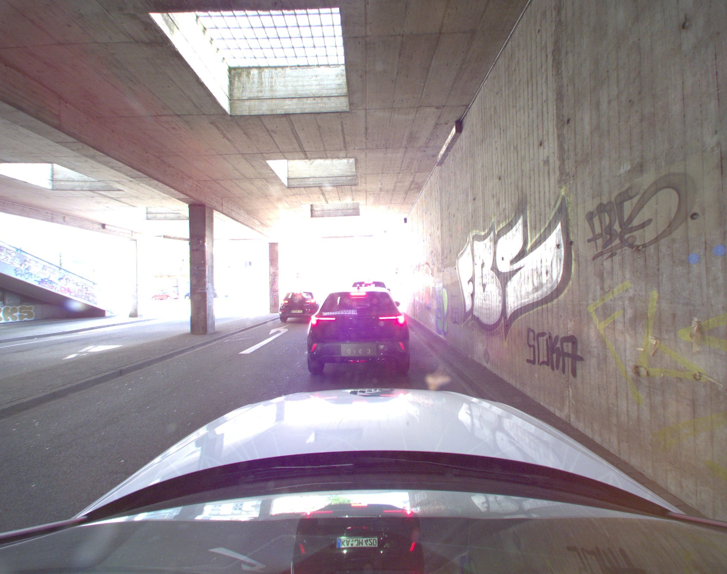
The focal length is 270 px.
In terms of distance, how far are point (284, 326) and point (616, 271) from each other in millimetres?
10213

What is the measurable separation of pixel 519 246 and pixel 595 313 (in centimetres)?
143

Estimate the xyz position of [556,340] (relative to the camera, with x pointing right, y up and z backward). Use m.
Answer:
(2.05, -0.60, -2.97)

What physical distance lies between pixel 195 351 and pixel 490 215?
7.10 m

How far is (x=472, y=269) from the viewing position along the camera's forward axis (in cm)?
525

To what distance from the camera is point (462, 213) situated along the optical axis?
5765 millimetres

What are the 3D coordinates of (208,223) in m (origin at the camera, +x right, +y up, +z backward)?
(-5.13, 1.97, -8.71)

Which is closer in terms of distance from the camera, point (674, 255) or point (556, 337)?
point (674, 255)

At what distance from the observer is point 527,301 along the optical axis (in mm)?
3491

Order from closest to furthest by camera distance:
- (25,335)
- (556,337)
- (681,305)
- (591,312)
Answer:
(681,305) → (591,312) → (556,337) → (25,335)

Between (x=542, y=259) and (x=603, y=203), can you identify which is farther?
(x=542, y=259)

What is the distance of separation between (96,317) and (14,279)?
4.34m

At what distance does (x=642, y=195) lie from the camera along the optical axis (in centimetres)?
201

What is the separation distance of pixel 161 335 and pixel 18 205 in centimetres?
797

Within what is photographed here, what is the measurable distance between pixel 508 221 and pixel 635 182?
1.85 metres

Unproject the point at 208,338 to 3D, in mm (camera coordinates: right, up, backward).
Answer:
(-4660, -1522, -7909)

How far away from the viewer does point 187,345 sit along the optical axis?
6969 mm

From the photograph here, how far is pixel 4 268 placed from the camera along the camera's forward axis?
11.2m

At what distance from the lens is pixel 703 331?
1661 millimetres

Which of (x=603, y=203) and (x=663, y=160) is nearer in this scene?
(x=663, y=160)

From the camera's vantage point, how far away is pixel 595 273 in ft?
7.99

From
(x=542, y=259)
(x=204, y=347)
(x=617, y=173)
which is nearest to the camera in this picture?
(x=617, y=173)

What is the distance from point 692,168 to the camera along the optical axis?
170 cm
